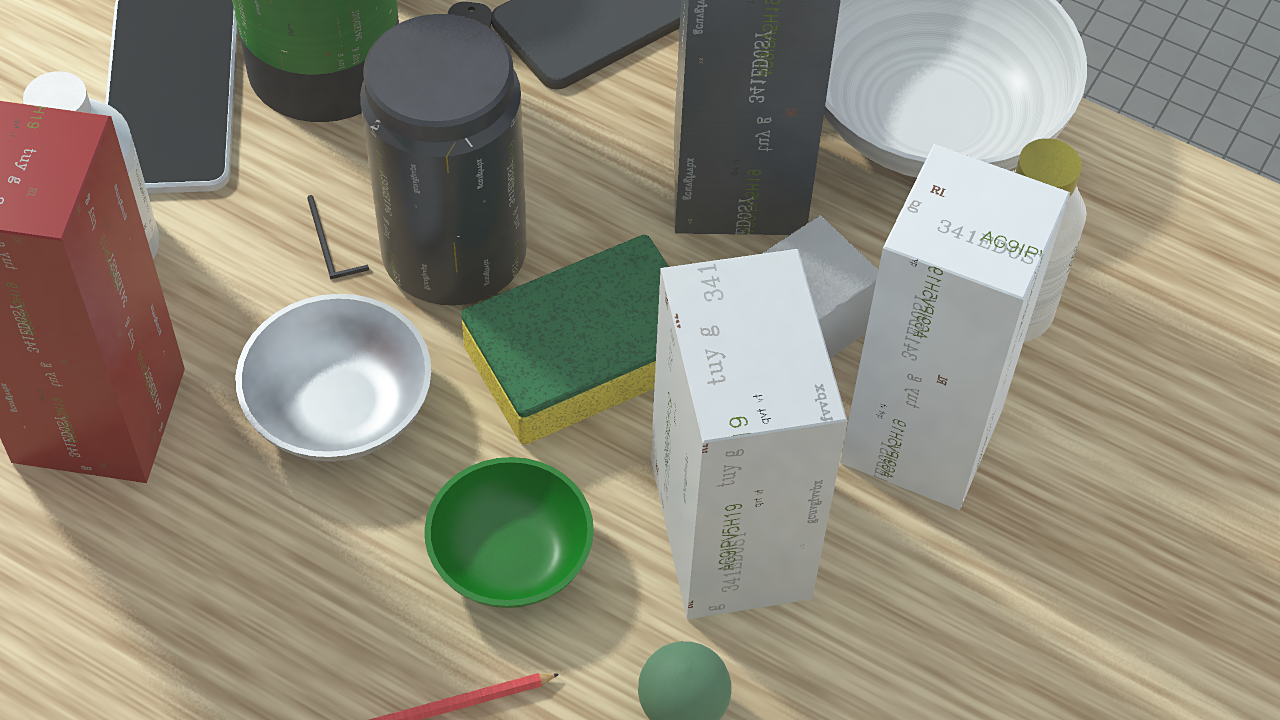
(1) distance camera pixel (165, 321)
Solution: 102.4 centimeters.
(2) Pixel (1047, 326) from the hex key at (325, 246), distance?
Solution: 38.3 centimeters.
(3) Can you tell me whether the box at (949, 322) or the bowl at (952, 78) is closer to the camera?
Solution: The box.
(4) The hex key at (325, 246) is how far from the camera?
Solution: 111.1 centimeters.
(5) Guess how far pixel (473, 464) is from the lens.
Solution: 104.3 centimeters.
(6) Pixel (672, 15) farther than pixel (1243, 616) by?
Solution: 19.5 centimeters.
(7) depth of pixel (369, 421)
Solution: 105.1 centimeters.
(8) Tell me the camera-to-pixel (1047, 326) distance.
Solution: 109.2 centimeters.
